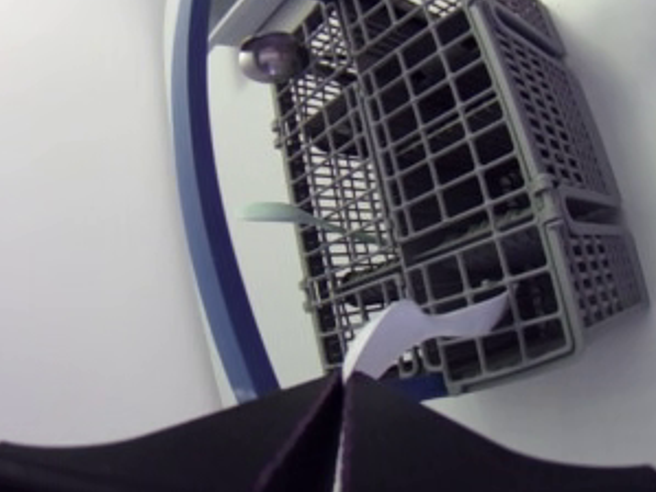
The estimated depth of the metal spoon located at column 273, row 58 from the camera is twenty-six centimetres.
